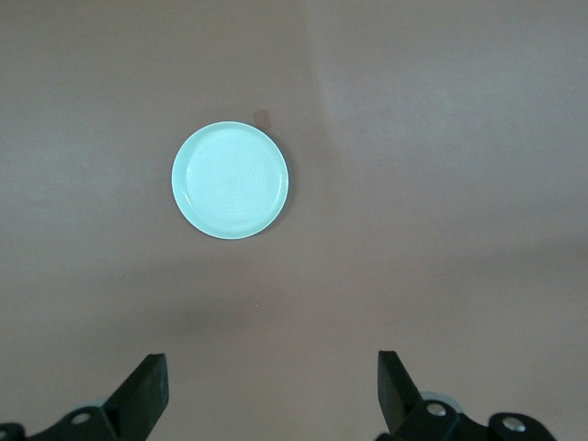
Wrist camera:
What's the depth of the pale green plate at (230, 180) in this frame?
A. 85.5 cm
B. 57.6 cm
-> B. 57.6 cm
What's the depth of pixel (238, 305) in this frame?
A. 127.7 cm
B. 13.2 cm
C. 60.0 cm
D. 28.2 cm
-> C. 60.0 cm
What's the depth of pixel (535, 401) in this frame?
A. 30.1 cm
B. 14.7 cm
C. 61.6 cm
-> C. 61.6 cm
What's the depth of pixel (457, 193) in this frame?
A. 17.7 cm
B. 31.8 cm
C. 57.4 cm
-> C. 57.4 cm
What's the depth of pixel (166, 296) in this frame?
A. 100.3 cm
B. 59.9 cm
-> B. 59.9 cm
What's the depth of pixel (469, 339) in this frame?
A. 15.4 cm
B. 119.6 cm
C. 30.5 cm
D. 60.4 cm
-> D. 60.4 cm
